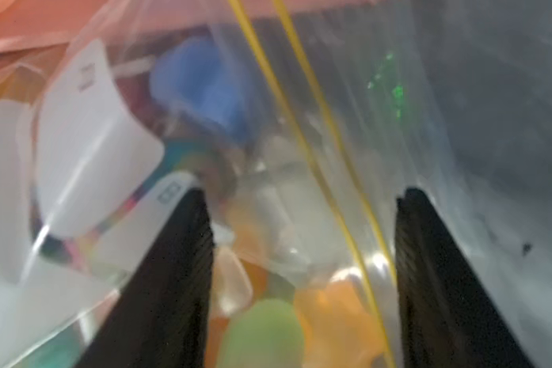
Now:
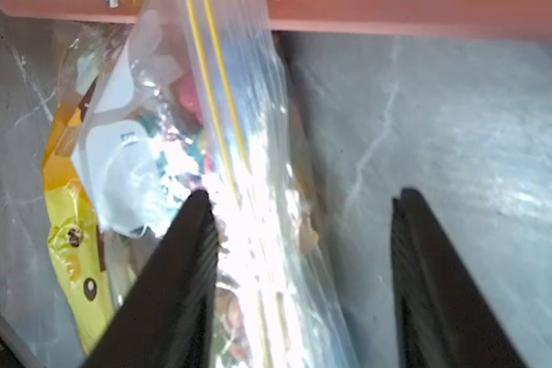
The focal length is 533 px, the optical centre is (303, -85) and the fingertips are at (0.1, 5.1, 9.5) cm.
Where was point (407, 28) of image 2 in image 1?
[143, 25]
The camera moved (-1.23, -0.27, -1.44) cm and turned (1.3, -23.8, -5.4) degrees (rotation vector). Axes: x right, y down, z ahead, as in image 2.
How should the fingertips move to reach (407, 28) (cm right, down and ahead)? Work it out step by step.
In image 1: (143, 25)
Lens distortion: small
With the camera's turn undone = (143, 25) rotated by (-1.3, 23.8, 5.4) degrees = (359, 29)
Shift in x = 359 - 407 = -48 px
Pixels from centre = 359 - 303 = 56 px
Depth = (focal length · move right - pixels from centre · move ahead) / shift = (533 · (-1.23) - 56 · (-1.44)) / (-48) = (-655.59 - (-80.64)) / (-48) = -574.95 / (-48) = 12.0 cm
Right of the camera = (x - centre x) · depth / focal length = (407 - 303) · 12.0 / 533 = 2.3 cm
Down from the camera = (y - centre y) · depth / focal length = (28 - (-85)) · 12.0 / 533 = 2.5 cm
From the fingertips = (right, down, depth) - fingertips = (2.3, 2.5, 12.0) - (0.1, 5.1, 9.5) = (2.2, -2.6, 2.5) cm
Would closing now pinch that exact spot? no
